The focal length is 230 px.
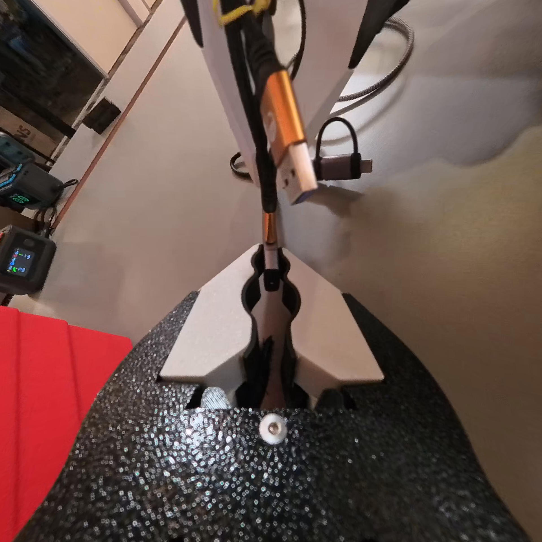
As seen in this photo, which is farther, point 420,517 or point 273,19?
point 273,19

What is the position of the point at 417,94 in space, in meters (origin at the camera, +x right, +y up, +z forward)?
(0.105, 0.127, 0.164)

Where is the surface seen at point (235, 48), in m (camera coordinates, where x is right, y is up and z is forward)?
(-0.013, 0.083, 0.085)

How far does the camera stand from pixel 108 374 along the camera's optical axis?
0.505 ft

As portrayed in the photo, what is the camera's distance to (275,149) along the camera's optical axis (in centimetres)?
6.7

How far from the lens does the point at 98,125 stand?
0.39 m

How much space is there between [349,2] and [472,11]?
0.18 meters

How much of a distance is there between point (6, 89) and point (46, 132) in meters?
2.15

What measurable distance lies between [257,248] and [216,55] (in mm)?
84

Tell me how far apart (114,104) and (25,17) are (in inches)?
153.33

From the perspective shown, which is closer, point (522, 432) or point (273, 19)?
point (522, 432)

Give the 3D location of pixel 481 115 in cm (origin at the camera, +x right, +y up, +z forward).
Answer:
(12.9, 9.5, 14.0)

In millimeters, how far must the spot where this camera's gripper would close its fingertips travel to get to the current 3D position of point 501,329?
123

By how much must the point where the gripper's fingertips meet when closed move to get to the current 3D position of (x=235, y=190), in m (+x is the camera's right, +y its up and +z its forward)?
(-0.033, 0.058, 0.057)

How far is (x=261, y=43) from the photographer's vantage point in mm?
64

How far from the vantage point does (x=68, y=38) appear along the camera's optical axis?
2604 mm

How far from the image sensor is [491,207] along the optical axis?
121 mm

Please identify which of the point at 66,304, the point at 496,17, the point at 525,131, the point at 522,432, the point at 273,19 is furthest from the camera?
the point at 273,19

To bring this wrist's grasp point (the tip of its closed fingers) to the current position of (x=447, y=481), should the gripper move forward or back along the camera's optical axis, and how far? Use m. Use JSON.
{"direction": "back", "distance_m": 0.109}

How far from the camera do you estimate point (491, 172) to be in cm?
12.7

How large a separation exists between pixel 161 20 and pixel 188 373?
0.73 m

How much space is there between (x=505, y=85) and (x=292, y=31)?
0.768 ft

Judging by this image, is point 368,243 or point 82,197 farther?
point 82,197

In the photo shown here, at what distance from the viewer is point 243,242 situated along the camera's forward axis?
18.4cm

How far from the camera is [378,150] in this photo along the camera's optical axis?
162 mm

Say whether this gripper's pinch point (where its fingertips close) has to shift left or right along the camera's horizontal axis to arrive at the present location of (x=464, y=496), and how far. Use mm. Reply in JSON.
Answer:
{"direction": "right", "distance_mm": 35}

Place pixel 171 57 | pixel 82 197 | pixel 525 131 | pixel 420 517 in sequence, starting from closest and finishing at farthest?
1. pixel 420 517
2. pixel 525 131
3. pixel 82 197
4. pixel 171 57
